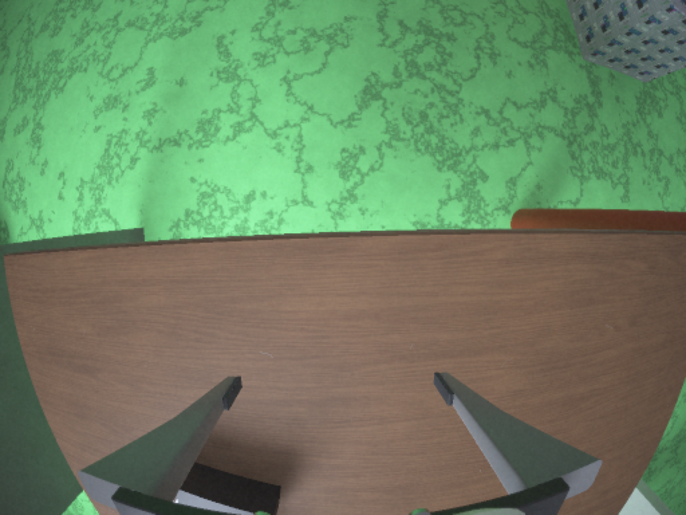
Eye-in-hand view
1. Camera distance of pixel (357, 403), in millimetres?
Around 211 mm
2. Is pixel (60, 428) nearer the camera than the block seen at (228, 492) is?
No
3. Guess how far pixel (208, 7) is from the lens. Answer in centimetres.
Around 72.2 cm
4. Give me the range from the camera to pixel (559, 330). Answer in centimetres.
Around 20.0 cm
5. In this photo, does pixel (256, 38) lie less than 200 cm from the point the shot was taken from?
Yes
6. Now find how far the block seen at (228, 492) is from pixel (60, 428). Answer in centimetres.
Around 24.8 cm
